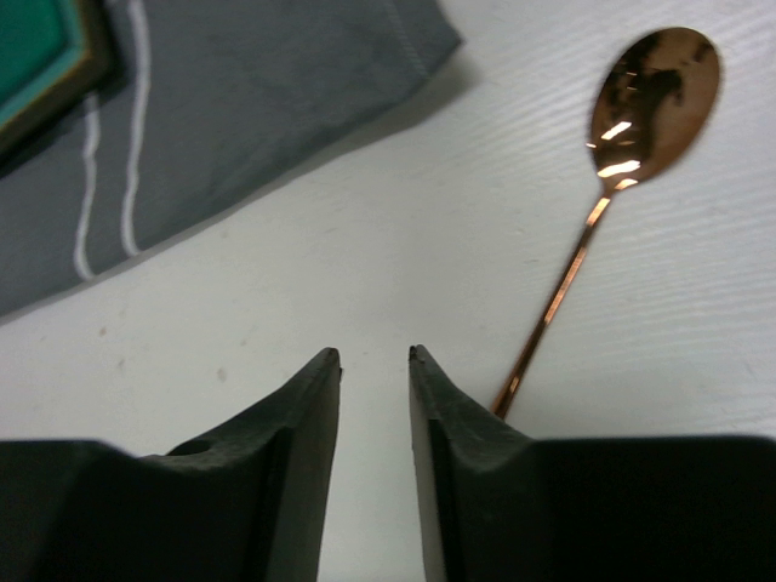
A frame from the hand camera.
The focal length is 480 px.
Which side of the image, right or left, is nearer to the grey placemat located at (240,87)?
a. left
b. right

a

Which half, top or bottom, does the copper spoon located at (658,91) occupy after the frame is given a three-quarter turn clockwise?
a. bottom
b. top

b

